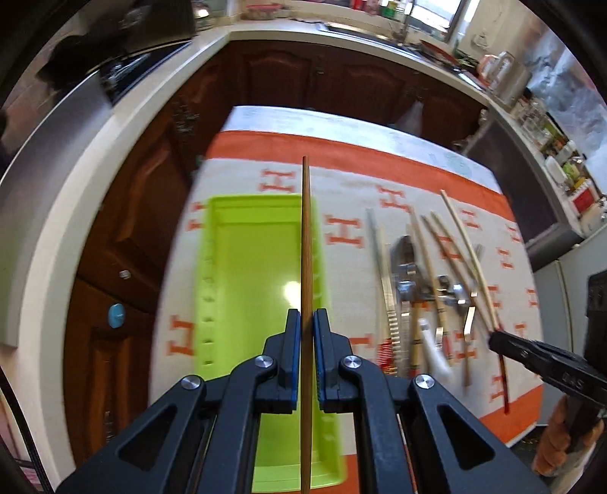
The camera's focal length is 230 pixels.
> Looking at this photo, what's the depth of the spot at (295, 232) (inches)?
11.0 in
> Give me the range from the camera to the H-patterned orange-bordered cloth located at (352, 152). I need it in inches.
14.3 in
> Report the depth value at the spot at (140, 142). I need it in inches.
10.9 in
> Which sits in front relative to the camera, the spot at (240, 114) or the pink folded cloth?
no pink folded cloth visible
